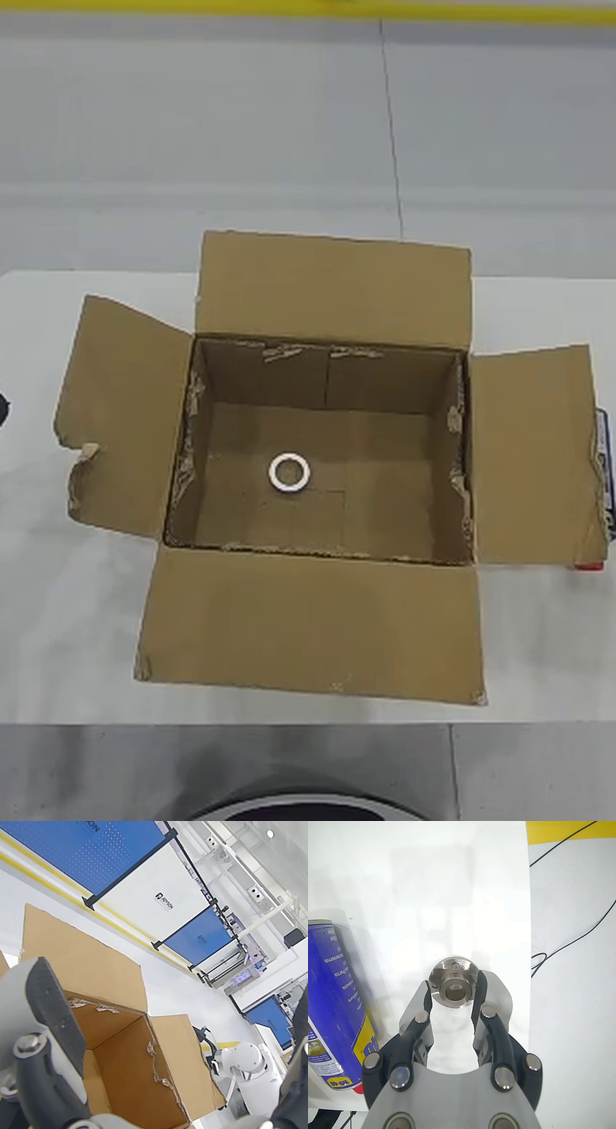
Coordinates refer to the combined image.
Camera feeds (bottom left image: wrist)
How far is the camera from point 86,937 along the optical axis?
0.494 metres

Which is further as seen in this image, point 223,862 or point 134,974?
point 223,862

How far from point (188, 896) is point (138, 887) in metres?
0.746

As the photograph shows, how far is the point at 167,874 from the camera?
288.2 centimetres

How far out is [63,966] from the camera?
417 millimetres

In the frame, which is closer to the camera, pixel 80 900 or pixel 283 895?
pixel 80 900

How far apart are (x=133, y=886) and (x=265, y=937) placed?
566.5 centimetres

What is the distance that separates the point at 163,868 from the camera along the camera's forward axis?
2782mm

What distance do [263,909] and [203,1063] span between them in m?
7.695

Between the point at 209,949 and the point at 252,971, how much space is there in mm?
2276

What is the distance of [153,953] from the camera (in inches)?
154.07

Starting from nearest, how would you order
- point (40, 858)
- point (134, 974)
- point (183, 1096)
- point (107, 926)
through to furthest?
point (183, 1096)
point (134, 974)
point (40, 858)
point (107, 926)

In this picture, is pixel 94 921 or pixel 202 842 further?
pixel 202 842

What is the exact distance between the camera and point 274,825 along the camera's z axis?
25.006 ft

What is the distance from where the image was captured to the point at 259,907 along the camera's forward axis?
7354mm

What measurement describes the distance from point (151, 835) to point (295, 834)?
6.927m

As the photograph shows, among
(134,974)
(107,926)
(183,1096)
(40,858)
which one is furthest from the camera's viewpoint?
(107,926)

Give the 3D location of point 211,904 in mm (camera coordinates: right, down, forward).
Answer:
(800, -992, 3602)

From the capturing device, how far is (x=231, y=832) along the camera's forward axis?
306.45 inches

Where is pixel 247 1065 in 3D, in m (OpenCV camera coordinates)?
(0.236, 0.230, 0.651)

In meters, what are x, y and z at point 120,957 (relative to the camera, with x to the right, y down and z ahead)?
(-0.071, -0.038, 0.580)

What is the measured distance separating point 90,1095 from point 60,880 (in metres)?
2.412

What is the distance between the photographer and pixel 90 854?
2366mm
